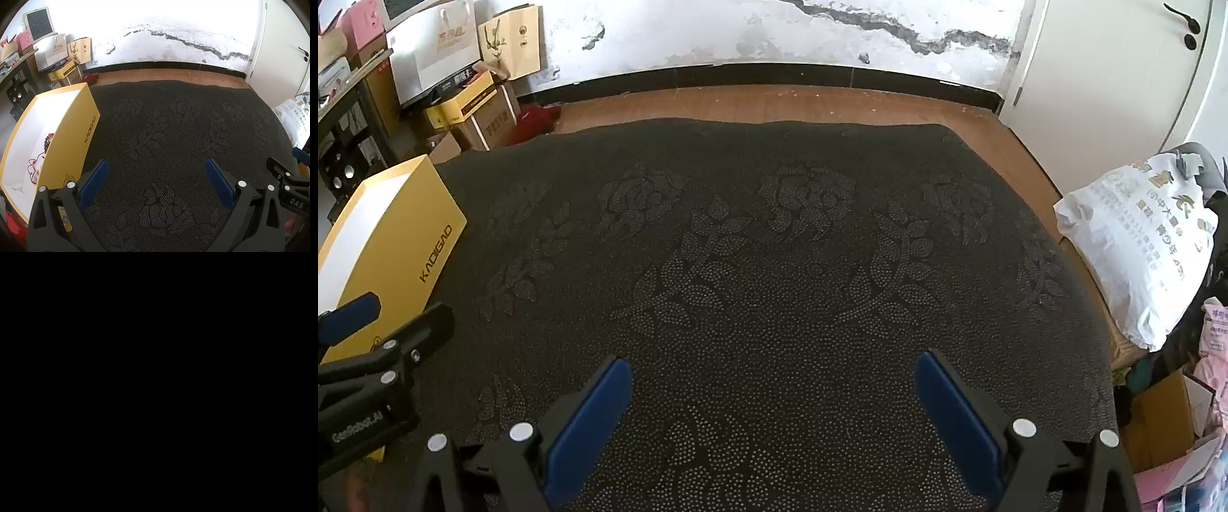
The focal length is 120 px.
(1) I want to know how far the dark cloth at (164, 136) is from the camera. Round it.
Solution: Roughly 26 cm.
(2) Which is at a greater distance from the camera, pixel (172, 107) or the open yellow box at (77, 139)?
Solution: Pixel (172, 107) is further.
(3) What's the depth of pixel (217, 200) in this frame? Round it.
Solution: Pixel (217, 200) sits about 17 cm away.
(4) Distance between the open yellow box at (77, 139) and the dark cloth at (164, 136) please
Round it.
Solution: I get 19 cm.
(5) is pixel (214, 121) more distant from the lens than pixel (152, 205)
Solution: Yes.
